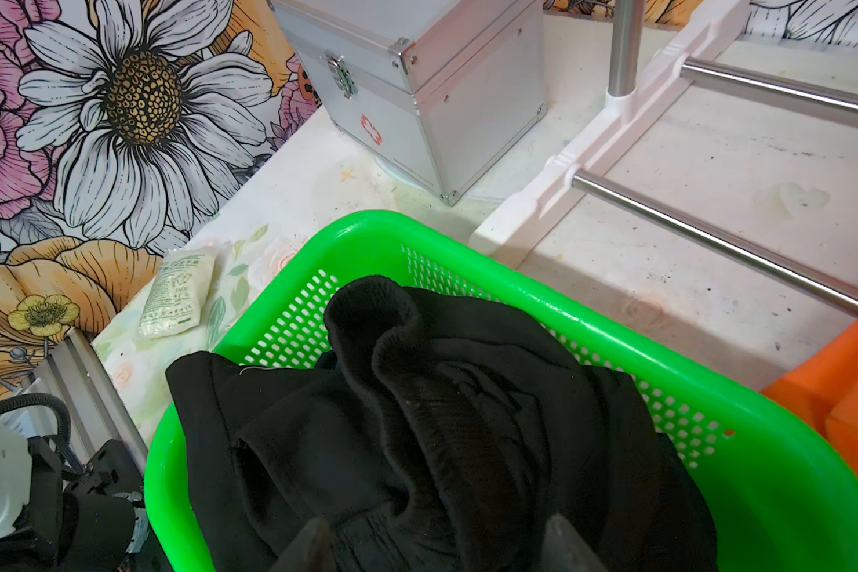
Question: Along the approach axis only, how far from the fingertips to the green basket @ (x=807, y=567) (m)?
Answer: approximately 0.047m

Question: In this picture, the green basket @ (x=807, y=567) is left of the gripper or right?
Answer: right

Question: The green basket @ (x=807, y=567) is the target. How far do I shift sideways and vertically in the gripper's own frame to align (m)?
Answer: right: 0.164m; down: 0.083m

